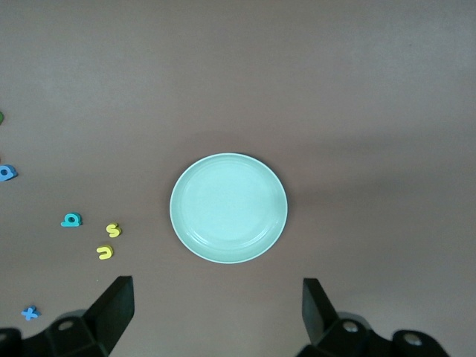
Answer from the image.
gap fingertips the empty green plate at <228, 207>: 34.3 cm
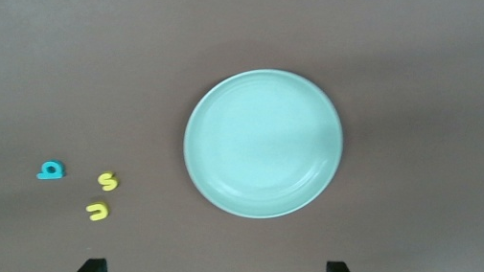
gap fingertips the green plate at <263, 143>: 32.9 cm
